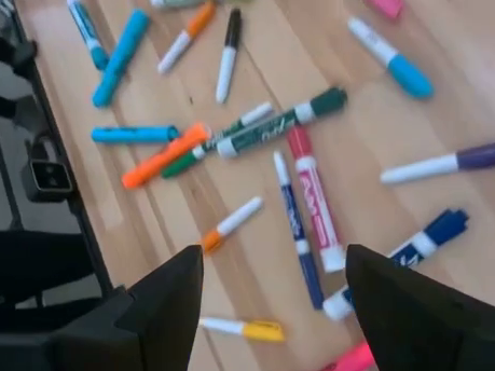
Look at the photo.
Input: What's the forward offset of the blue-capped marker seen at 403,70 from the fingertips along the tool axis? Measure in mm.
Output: The fingertips would draw level with the blue-capped marker seen at 403,70 after a forward move of 173 mm.
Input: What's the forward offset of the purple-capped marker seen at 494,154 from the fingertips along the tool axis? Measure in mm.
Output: The fingertips would draw level with the purple-capped marker seen at 494,154 after a forward move of 125 mm.
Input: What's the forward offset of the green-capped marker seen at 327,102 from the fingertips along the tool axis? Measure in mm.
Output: The fingertips would draw level with the green-capped marker seen at 327,102 after a forward move of 189 mm.
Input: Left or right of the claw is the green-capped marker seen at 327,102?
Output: To bring the tool in line with the green-capped marker seen at 327,102, nudge it right.
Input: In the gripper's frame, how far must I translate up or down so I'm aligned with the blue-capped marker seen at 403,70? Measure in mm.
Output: The gripper's vertical error to the blue-capped marker seen at 403,70, expressed in its own frame, is 53 mm up.
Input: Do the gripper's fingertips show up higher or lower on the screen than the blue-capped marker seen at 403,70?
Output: The gripper's fingertips are lower in the camera image.
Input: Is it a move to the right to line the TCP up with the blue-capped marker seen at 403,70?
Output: yes
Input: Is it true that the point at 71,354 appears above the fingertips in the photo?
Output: No.
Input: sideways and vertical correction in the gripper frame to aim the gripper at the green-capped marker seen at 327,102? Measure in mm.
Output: The alignment correction needed for the green-capped marker seen at 327,102 in the gripper's own frame is 58 mm to the right and 28 mm up.
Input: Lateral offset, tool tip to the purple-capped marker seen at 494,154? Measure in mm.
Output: Seen from the wrist camera, the purple-capped marker seen at 494,154 is offset from the fingertips by 154 mm to the right.
